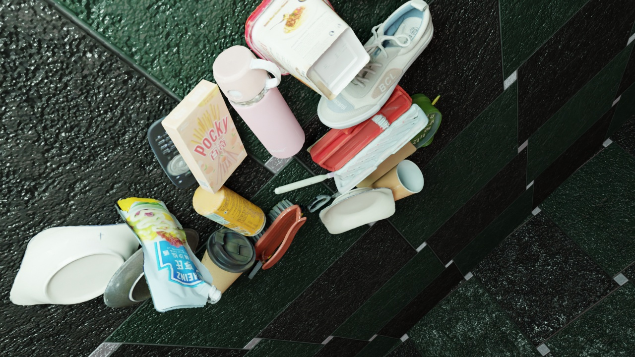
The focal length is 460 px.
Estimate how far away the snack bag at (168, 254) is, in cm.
63.1
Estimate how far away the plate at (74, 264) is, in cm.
66.9
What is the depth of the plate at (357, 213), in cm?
100.1
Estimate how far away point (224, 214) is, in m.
0.740
